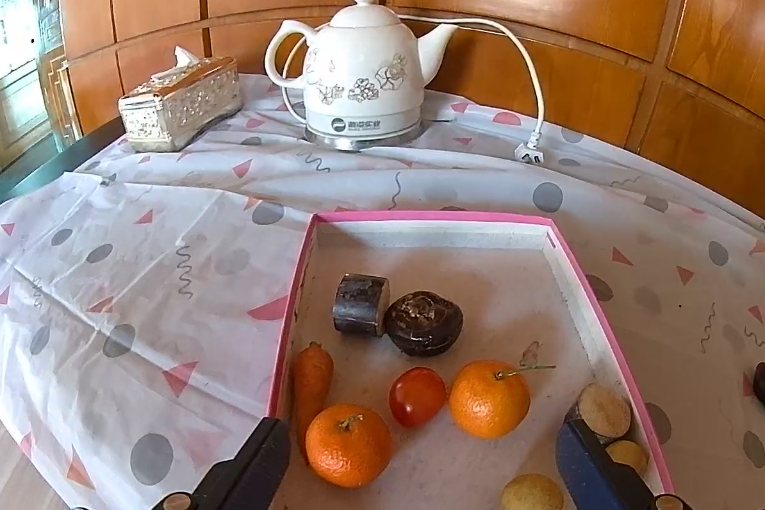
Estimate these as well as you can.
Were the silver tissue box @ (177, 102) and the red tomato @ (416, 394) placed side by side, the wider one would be the silver tissue box.
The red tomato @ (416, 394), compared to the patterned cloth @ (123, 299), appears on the right side in the image.
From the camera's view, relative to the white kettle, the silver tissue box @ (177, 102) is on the left.
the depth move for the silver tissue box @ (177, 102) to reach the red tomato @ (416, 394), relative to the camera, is closer
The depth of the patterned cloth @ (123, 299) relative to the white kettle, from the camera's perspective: closer.
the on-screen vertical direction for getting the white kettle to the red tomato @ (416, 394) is down
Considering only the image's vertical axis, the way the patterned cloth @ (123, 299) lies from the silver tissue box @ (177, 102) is down.
